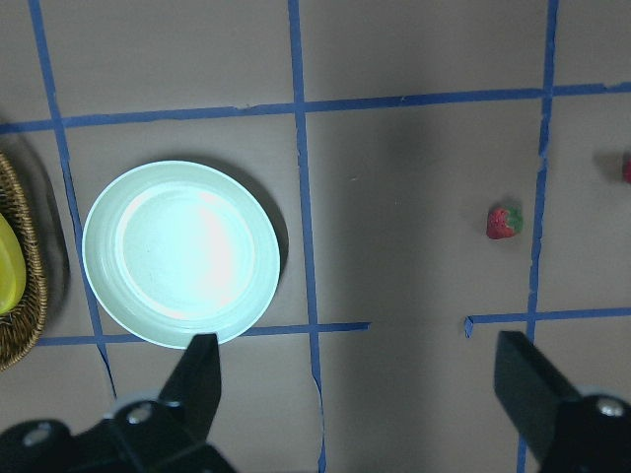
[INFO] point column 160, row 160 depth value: 46 centimeters.
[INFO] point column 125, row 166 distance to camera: 46 centimeters.
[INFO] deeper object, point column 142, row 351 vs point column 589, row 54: Point column 142, row 351.
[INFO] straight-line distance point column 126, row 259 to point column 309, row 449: 31 centimeters.
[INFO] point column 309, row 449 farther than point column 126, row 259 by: 7 centimeters.
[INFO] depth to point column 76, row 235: 48 centimeters.
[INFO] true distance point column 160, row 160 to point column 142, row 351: 22 centimeters.
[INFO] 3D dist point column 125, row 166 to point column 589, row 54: 46 centimeters.
